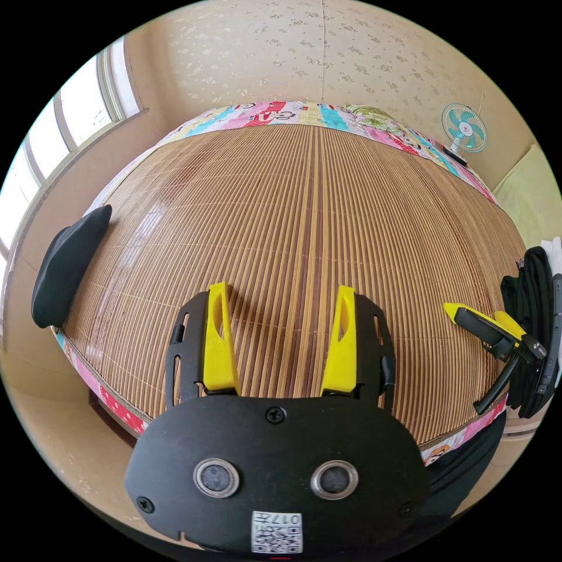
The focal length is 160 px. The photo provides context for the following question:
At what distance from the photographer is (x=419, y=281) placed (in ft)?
0.57

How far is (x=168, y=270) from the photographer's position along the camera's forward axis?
185 mm

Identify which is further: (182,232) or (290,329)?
(182,232)

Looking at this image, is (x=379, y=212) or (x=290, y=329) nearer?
(x=290, y=329)

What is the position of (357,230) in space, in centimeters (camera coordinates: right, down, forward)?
(10.0, -7.7, 20.4)

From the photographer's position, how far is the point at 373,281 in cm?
17.3

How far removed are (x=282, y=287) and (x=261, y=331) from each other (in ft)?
0.16

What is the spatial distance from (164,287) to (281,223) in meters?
0.17

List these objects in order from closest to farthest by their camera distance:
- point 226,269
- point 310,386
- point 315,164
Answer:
point 310,386
point 226,269
point 315,164

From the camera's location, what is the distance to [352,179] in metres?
0.26

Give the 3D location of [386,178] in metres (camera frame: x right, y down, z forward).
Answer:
(0.223, -0.236, 0.272)

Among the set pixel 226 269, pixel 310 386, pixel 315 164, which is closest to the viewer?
pixel 310 386

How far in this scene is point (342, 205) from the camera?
22.5 cm

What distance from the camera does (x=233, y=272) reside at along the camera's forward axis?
18.0cm

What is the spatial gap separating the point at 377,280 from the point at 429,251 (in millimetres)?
128

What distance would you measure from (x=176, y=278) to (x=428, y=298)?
31.8cm

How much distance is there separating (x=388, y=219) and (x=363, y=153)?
28.0 centimetres

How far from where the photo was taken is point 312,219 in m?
0.21

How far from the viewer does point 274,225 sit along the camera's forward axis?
0.21 meters

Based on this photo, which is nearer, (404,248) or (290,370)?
(290,370)

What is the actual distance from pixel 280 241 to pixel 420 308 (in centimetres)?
19.2

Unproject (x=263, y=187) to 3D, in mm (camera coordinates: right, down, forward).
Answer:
(-35, -168, 247)

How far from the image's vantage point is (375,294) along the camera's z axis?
0.17 m
